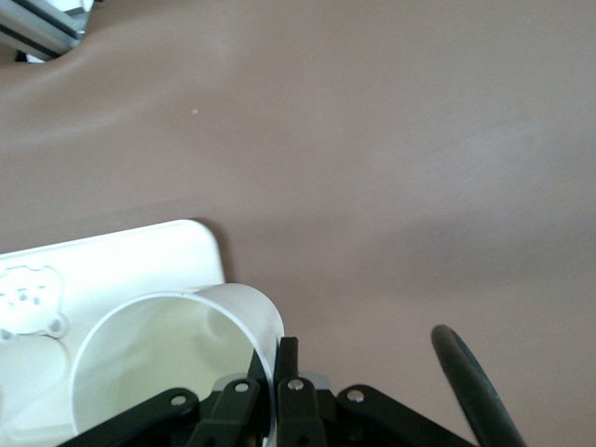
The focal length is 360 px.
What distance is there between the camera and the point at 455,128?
33.3 centimetres

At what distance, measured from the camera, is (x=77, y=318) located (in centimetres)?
38.9

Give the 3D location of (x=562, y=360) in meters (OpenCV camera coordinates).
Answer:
(0.244, 0.127, 0.333)

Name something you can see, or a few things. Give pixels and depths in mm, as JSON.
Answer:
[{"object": "tray", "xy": [120, 256], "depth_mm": 376}]

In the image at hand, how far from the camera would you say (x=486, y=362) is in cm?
34.2

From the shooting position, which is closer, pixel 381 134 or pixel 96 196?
pixel 381 134

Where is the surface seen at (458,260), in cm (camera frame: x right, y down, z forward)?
(15.0, 3.3, 33.9)

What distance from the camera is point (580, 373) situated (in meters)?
0.33

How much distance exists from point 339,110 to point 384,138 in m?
0.05

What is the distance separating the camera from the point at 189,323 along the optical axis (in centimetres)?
18.9

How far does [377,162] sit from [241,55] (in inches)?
6.68

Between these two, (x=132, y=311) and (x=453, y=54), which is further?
(x=453, y=54)

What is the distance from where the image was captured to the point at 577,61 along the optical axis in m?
0.32

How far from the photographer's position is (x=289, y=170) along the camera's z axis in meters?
0.35

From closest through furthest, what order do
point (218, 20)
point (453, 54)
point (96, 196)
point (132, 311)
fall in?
1. point (132, 311)
2. point (453, 54)
3. point (218, 20)
4. point (96, 196)

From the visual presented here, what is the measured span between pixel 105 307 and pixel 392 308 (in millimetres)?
300

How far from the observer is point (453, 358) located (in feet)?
0.44

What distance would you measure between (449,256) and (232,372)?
0.773 ft
